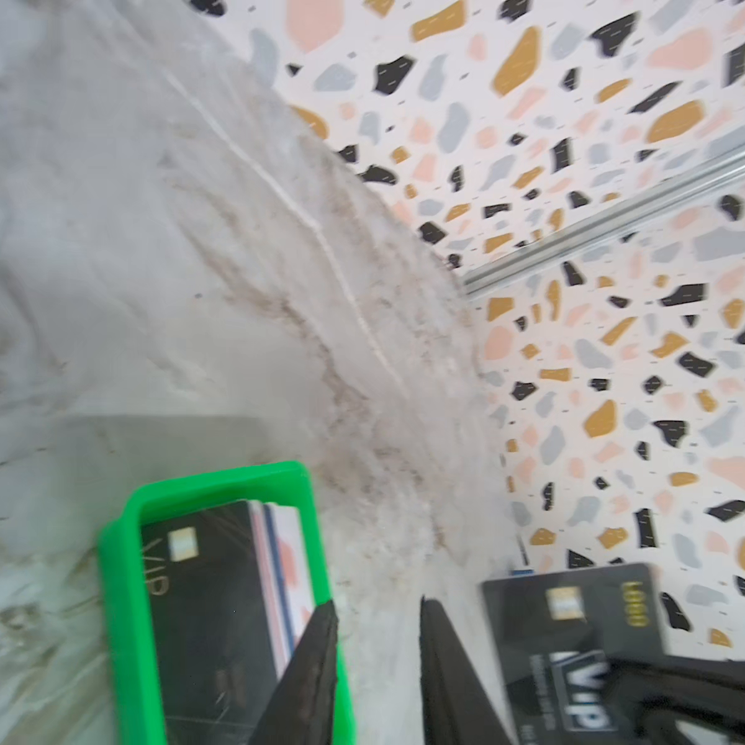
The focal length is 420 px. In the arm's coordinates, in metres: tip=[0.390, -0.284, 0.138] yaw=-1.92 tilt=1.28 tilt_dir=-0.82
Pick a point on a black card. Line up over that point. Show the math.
Black card: at (217, 671)
Where the gripper would land: (99, 640)
Gap right in the picture ≈ 0.036 m
Gap up in the picture ≈ -0.009 m
Picture right, in the arm's axes = (cos(yaw), sin(yaw)) = (cos(-1.92), sin(-1.92)) = (-0.342, -0.940)
Picture up, in the arm's axes = (-sin(yaw), cos(yaw)) = (0.940, -0.342)
Move = gap right · picture right + gap up · picture up = 0.036 · (-0.342, -0.940) + (-0.009) · (0.940, -0.342) = (-0.021, -0.031) m
Target = tip + move = (0.390, -0.284) + (-0.021, -0.031) = (0.369, -0.315) m
Length of the move = √((-0.021)² + (-0.031)²) = 0.037 m
Lined up already (within 0.02 m)? 0.037 ≥ 0.02, so no
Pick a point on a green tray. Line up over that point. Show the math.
Green tray: at (279, 482)
Where the gripper would land: (99, 640)
Gap right in the picture ≈ 0.051 m
Gap up in the picture ≈ 0.065 m
Picture right, in the arm's axes = (cos(yaw), sin(yaw)) = (cos(-1.92), sin(-1.92)) = (-0.342, -0.940)
Picture up, in the arm's axes = (-sin(yaw), cos(yaw)) = (0.940, -0.342)
Move = gap right · picture right + gap up · picture up = 0.051 · (-0.342, -0.940) + 0.065 · (0.940, -0.342) = (0.044, -0.070) m
Target = tip + move = (0.390, -0.284) + (0.044, -0.070) = (0.434, -0.354) m
Length of the move = √(0.044² + (-0.070)²) = 0.083 m
Lined up already (within 0.02 m)? 0.083 ≥ 0.02, so no
